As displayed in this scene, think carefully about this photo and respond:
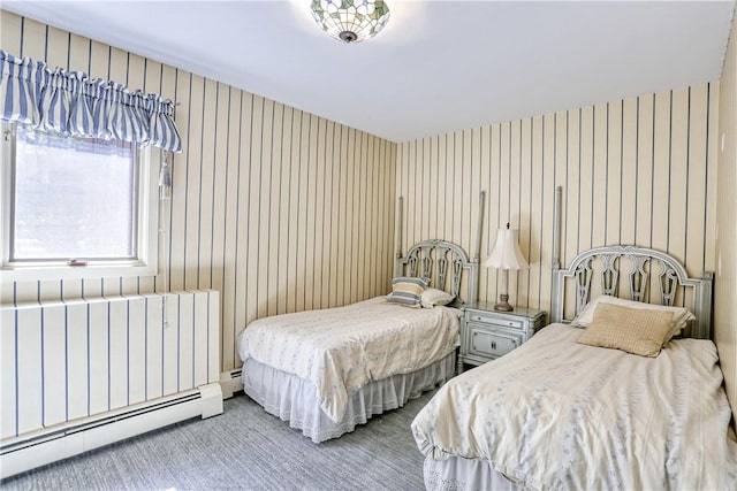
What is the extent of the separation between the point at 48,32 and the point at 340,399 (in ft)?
9.09

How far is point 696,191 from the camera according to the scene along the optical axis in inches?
107

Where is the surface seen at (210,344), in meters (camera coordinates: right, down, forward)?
(-1.15, 0.72, 2.71)

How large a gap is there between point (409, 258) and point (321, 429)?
234cm

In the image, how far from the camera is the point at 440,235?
162 inches

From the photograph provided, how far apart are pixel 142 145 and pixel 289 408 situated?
6.72ft

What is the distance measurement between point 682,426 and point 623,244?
1.98m

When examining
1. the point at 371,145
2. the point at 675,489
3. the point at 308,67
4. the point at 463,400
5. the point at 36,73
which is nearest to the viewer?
the point at 675,489

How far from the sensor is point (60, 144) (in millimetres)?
2271

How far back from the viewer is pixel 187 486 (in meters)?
1.91

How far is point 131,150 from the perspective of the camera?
254 centimetres

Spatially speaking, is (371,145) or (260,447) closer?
(260,447)

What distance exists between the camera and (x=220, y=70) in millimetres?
2684

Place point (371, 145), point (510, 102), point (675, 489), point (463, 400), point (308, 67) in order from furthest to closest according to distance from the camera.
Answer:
point (371, 145)
point (510, 102)
point (308, 67)
point (463, 400)
point (675, 489)

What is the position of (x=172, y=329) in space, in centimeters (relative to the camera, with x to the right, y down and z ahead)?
(-132, 57, 251)

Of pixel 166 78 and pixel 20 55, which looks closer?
pixel 20 55

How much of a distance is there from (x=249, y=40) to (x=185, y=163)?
100cm

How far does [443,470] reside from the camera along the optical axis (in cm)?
175

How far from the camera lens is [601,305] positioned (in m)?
2.71

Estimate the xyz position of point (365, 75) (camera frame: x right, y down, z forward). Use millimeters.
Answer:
(-21, -1230, 2686)

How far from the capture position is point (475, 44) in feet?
7.36

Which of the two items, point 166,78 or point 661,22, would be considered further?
point 166,78

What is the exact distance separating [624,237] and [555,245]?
0.51 m
